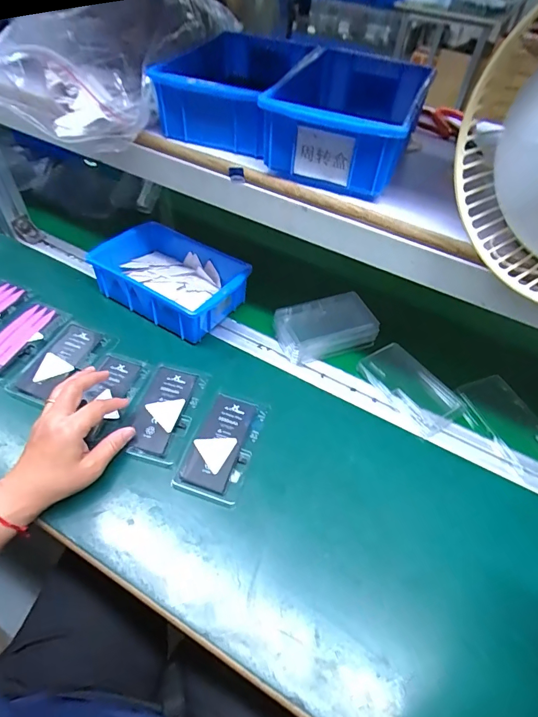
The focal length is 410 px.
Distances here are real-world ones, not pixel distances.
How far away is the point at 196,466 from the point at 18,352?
28.9cm

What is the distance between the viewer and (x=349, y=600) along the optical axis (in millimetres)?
384

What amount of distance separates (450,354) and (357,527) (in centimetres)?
33.3

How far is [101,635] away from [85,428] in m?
0.265

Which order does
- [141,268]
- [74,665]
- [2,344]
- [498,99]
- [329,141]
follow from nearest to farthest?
1. [498,99]
2. [329,141]
3. [74,665]
4. [2,344]
5. [141,268]

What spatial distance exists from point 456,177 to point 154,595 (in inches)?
17.33

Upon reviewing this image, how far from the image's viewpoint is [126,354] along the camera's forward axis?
1.798ft

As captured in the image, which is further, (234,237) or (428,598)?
(234,237)

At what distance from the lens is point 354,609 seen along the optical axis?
0.380 m

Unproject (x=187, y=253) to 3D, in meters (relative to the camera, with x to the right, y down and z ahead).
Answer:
(-0.125, -0.161, 0.631)

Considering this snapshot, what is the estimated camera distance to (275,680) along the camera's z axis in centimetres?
34.2

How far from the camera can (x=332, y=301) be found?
59.5 cm

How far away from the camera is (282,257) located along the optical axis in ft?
2.695

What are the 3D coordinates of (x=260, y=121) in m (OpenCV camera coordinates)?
(-0.008, -0.218, 0.376)

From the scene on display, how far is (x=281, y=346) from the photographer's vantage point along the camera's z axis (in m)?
0.586

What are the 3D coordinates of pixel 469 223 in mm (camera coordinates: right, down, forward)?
(161, -109, 328)

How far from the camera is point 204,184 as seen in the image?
0.453 metres

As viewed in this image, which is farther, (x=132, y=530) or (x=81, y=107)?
(x=81, y=107)

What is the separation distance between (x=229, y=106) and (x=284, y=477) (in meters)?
0.377

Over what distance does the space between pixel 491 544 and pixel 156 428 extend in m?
0.386

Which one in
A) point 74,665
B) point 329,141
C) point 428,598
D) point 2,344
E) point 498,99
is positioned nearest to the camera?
point 498,99

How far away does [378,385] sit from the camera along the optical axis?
21.18 inches

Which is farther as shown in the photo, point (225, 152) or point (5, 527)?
point (225, 152)
